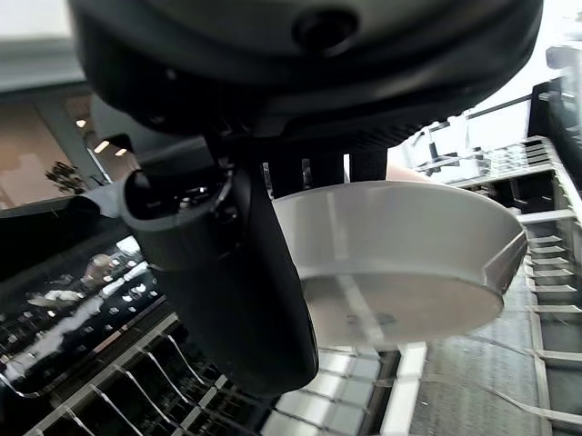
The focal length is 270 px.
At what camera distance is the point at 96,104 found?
0.052 meters

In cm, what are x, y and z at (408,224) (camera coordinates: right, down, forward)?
(4.1, -0.1, 9.4)

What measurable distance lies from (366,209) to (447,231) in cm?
3.2

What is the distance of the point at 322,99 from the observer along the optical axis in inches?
2.03

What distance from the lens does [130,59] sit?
43mm

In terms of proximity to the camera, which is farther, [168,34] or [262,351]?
[262,351]

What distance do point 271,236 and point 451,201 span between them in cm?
7.4

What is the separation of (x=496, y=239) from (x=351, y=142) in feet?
0.236

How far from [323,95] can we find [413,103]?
18mm

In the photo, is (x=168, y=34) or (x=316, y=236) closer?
(x=168, y=34)

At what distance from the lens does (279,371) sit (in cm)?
7.4

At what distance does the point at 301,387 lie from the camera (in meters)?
0.080

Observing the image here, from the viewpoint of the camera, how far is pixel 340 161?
0.391 ft

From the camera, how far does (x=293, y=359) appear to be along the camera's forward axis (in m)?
0.074

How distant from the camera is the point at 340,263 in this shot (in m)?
0.090

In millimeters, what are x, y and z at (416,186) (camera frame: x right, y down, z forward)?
(45, -14, 97)

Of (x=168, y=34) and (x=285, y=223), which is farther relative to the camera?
(x=285, y=223)
